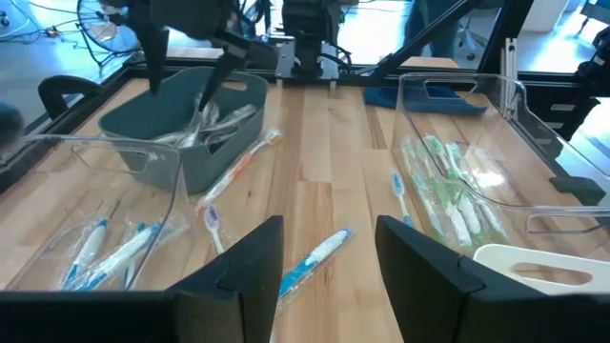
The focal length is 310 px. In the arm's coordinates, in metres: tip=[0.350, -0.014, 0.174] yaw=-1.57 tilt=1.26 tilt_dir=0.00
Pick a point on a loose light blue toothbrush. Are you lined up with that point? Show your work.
Loose light blue toothbrush: pixel (315, 257)
Going straight down, the gripper lands: below the picture
Gap right in the picture ≈ -0.001 m
Gap up in the picture ≈ 0.120 m
Picture right, in the arm's axes = (cos(yaw), sin(yaw)) = (cos(-1.57), sin(-1.57)) = (0.001, -1.000)
Picture up, in the arm's axes = (-sin(yaw), cos(yaw)) = (1.000, 0.001)
Move = gap right × picture right + gap up × picture up = -0.001 × (0.001, -1.000) + 0.120 × (1.000, 0.001) = (0.120, 0.001) m
Target = tip + move = (0.350, -0.014) + (0.120, 0.001) = (0.470, -0.013) m
Length of the move = √(0.120² + 0.001²) = 0.120 m
Lined up (within 0.02 m)? 0.120 ≥ 0.02, so no
